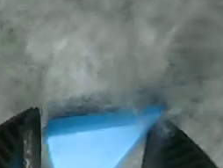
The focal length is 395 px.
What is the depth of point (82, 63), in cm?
11.6
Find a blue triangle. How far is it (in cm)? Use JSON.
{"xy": [89, 152], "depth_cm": 11.8}
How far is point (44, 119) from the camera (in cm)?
12.4
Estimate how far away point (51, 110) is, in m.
0.122
